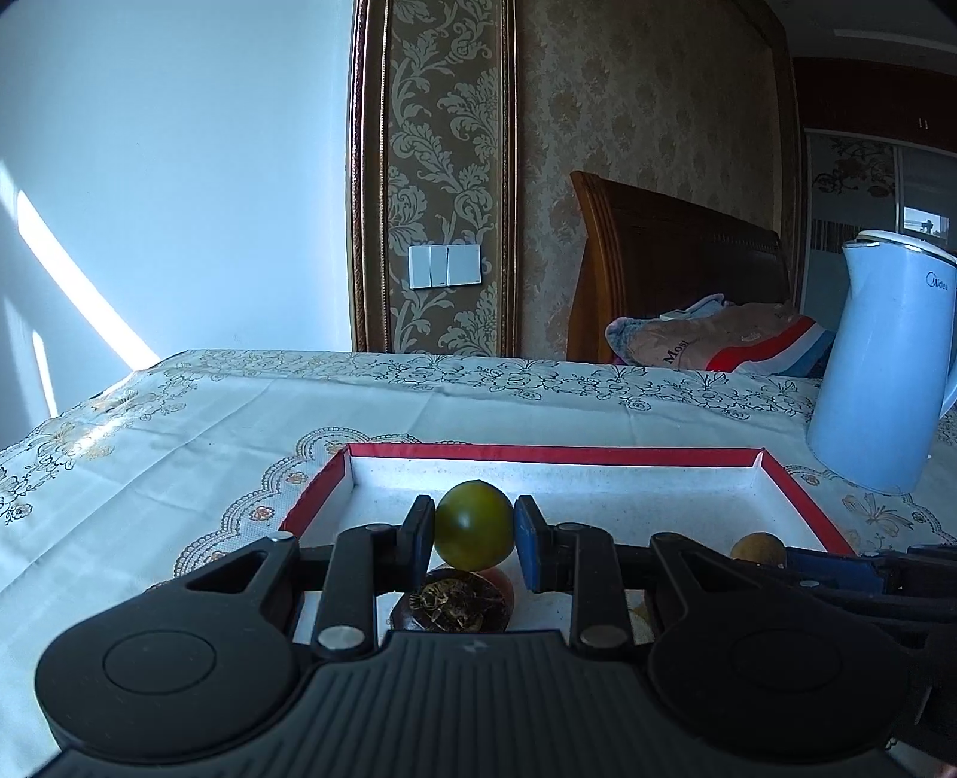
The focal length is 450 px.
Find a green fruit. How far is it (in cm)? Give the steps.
Location: (473, 514)
Opposite edges: (474, 480), (474, 571)
Span in pixels = 571 - 480 = 91 px
Actual span ≈ 3.2 cm
Depth = focal length · actual span / span in pixels = 450 · 3.2 / 91 = 15.8 cm
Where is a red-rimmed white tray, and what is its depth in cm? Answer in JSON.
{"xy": [712, 495], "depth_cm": 29.3}
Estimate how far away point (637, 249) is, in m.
1.192
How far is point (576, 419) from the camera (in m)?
0.429
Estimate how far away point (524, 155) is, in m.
1.018
